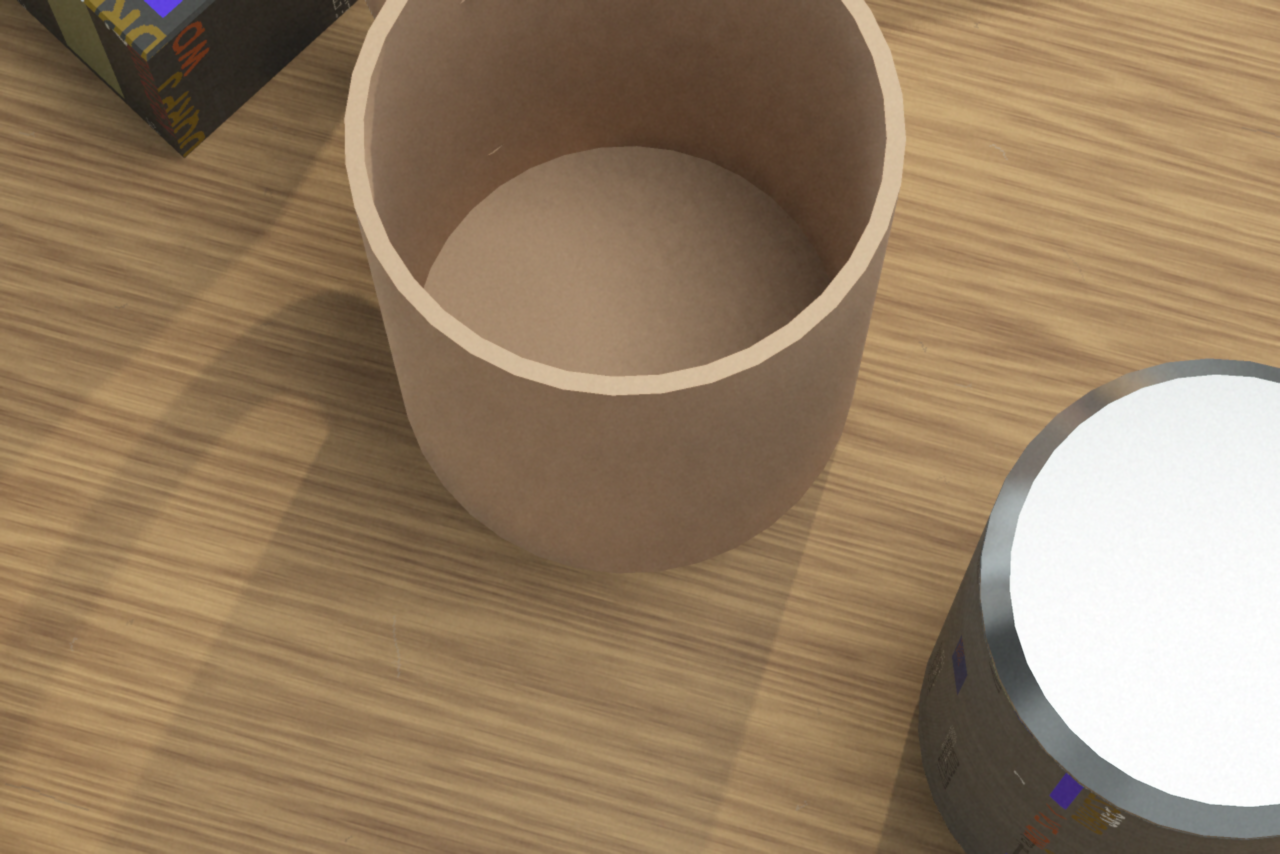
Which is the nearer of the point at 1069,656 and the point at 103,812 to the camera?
the point at 1069,656

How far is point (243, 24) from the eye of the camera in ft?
1.788

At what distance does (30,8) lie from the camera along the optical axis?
0.573 metres

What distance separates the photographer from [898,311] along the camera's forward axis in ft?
1.834

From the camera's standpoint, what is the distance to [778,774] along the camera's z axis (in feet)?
1.745

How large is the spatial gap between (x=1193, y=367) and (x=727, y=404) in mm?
72

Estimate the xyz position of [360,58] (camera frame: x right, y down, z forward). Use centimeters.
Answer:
(-4.4, -5.8, 45.8)

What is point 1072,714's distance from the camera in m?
0.423

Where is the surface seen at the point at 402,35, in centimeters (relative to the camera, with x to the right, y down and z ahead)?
(-3.8, -6.3, 46.7)

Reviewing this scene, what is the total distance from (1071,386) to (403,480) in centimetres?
12.9

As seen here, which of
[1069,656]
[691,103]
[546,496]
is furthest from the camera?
[691,103]

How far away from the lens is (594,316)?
0.555 meters

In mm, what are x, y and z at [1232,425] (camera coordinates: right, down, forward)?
(89, 0, 437)

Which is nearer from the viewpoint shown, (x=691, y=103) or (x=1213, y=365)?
(x=1213, y=365)

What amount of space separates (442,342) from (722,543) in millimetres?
106

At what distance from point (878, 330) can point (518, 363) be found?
133 mm

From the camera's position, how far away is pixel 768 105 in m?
0.524

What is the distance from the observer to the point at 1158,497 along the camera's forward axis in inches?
17.06

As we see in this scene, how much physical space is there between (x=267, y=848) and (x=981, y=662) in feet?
0.506

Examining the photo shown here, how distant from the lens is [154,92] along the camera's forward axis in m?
0.541

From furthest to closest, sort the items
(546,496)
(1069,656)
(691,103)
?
(691,103) > (546,496) > (1069,656)

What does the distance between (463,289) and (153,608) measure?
3.33 inches
